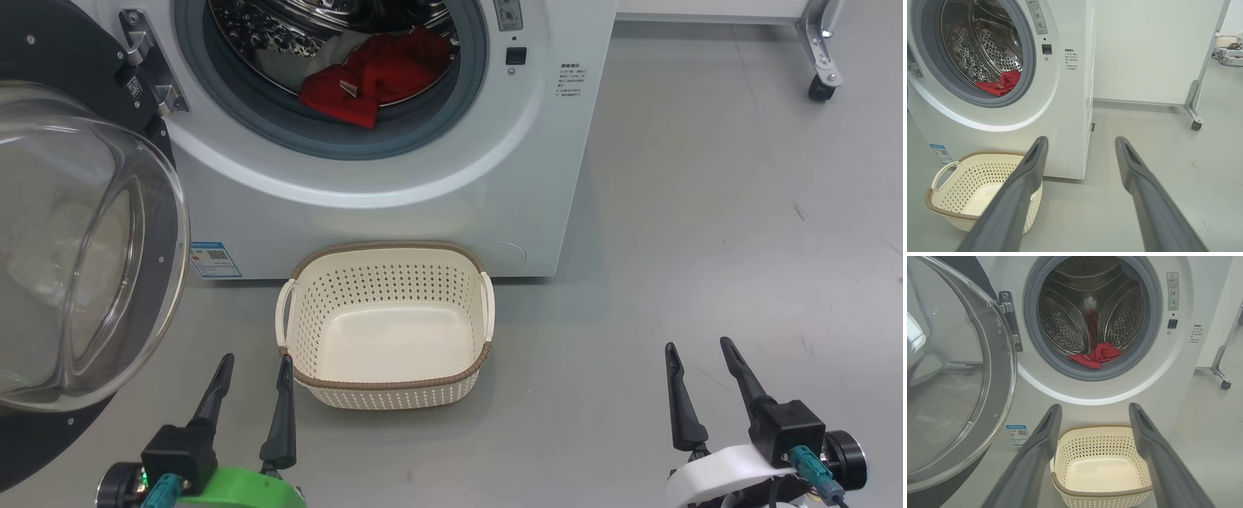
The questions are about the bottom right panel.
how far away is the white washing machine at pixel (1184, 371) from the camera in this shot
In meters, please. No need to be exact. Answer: Maybe 0.42m.
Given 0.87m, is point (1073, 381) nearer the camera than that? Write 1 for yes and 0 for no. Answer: 1
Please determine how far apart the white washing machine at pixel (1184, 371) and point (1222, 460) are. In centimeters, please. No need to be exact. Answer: roughly 39cm
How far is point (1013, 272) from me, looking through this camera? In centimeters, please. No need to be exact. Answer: 34cm from the camera.
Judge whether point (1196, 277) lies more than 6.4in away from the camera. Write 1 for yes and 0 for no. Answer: 1
